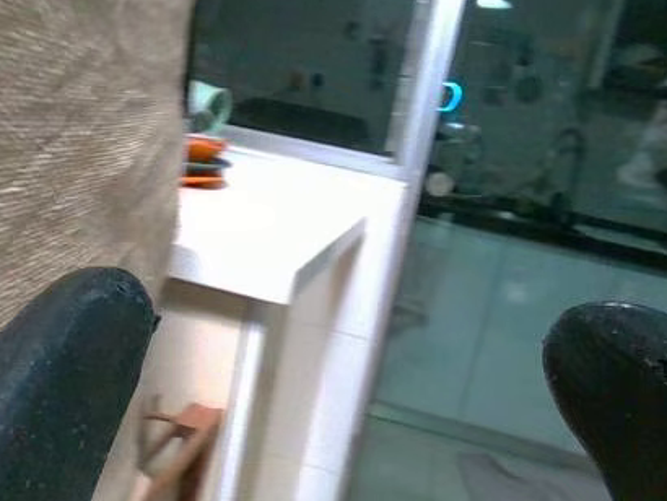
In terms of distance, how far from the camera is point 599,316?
0.091 meters

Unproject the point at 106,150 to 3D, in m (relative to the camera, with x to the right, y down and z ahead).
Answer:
(-0.118, -0.052, 0.334)

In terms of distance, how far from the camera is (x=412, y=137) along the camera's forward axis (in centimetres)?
109.6

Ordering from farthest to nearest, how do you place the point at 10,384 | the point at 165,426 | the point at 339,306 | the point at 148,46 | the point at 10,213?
the point at 339,306 → the point at 165,426 → the point at 148,46 → the point at 10,213 → the point at 10,384

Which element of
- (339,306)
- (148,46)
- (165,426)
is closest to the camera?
(148,46)

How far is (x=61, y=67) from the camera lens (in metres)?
0.280

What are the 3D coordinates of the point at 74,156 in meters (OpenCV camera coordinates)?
(-0.122, -0.044, 0.301)

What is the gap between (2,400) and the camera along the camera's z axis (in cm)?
6.2

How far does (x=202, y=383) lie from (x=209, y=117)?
1.437ft

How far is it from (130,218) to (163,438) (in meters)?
0.273

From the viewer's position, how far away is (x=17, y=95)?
25.4 cm

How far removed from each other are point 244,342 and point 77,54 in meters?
0.418

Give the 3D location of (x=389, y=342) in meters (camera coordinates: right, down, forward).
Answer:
(0.102, 0.175, 1.253)

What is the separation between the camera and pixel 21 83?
0.836 feet

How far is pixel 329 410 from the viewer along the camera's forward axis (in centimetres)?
112.5

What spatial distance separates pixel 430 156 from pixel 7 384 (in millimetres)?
1108

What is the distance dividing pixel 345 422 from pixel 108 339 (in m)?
1.094

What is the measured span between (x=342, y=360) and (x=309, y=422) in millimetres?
117

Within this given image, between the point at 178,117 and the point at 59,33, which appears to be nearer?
the point at 59,33

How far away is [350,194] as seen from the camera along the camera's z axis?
1.094 meters

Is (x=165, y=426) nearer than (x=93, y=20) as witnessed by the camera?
No

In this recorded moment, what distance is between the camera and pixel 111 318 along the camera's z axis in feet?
0.266

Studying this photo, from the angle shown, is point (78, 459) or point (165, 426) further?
point (165, 426)
